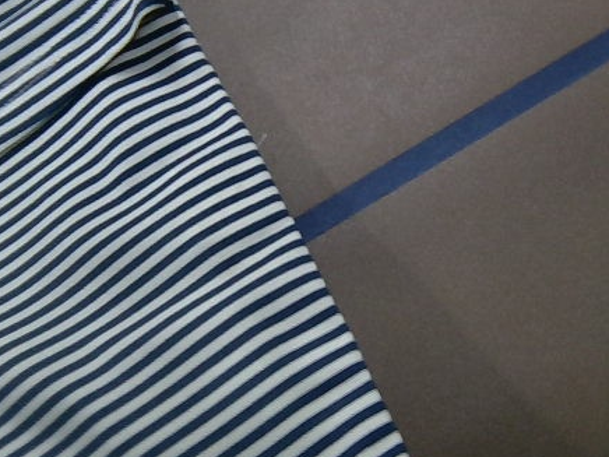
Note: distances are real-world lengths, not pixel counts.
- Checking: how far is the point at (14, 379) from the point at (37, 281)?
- 34 millimetres
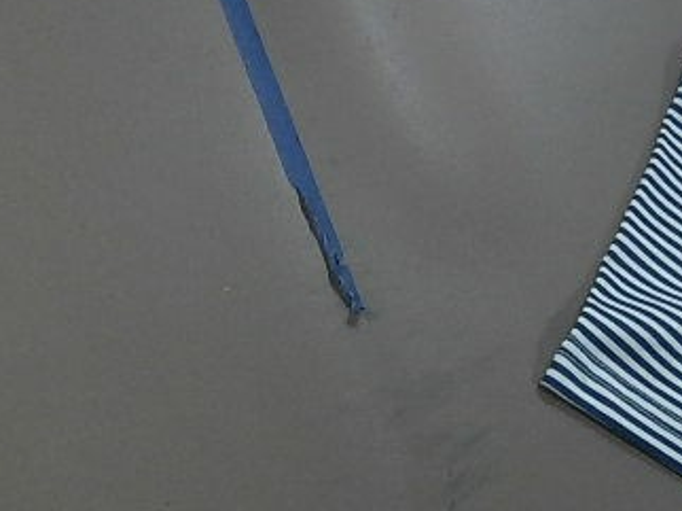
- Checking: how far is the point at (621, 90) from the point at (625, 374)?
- 137 millimetres
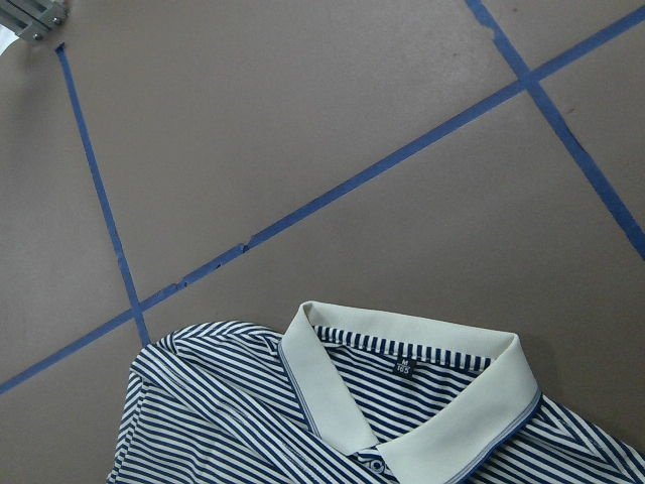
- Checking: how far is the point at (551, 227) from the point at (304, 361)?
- 209 millimetres
